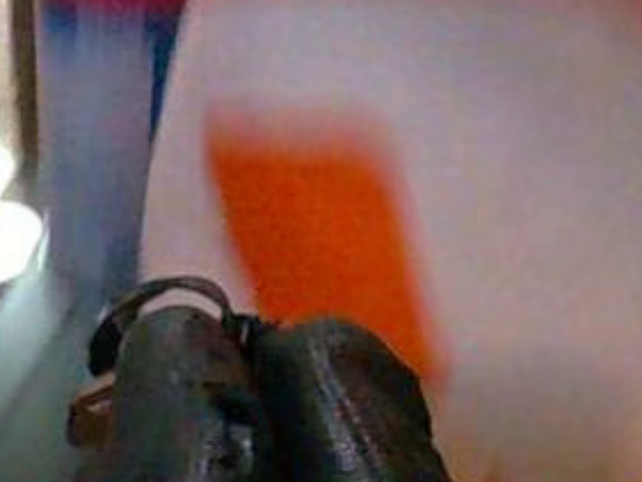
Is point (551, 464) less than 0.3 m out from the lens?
yes
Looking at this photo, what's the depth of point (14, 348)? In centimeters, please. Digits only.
37.4
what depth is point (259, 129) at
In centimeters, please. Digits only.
18.0
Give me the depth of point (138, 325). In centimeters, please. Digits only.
9.3
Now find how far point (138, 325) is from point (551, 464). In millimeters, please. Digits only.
105
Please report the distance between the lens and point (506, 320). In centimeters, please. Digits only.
16.4
